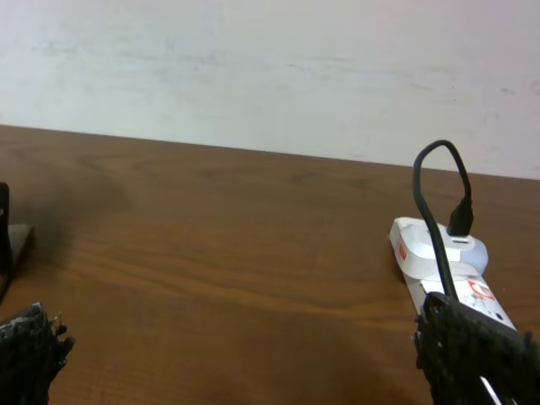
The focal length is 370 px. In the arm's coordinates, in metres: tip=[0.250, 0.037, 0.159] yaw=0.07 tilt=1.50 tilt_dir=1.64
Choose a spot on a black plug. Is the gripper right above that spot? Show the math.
Black plug: at (462, 217)
Going straight down, the gripper lands: below the picture
Gap right in the picture: about 0.215 m
Gap up in the picture: about 0.215 m
Picture right, in the arm's axes = (cos(yaw), sin(yaw)) = (cos(0.07), sin(0.07)) = (0.998, 0.070)
Picture up, in the arm's axes = (-sin(yaw), cos(yaw)) = (-0.070, 0.998)
Move = gap right * picture right + gap up * picture up = 0.215 * (0.998, 0.070) + 0.215 * (-0.070, 0.998) = (0.200, 0.230) m
New position = tip + move = (0.250, 0.037) + (0.200, 0.230) = (0.450, 0.267) m
Length of the move = sqrt(0.200^2 + 0.230^2) = 0.305 m
Lined up (within 0.02 m)? 0.305 >= 0.02, so no
